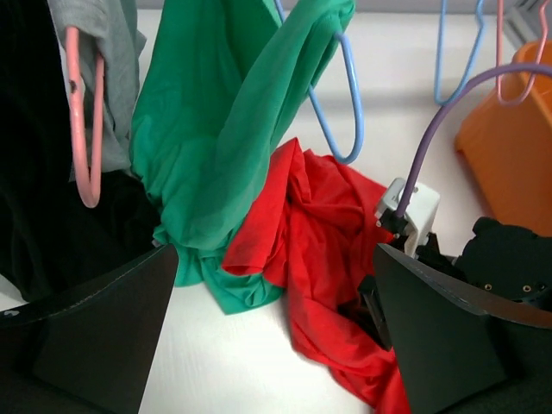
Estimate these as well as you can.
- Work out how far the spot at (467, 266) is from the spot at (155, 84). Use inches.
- 14.8 inches
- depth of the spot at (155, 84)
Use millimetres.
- 399 millimetres
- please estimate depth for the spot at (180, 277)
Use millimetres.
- 408 millimetres
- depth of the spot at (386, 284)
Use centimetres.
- 13.5 centimetres
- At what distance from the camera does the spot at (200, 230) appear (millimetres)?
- 325 millimetres
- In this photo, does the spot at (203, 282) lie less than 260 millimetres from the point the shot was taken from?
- Nope
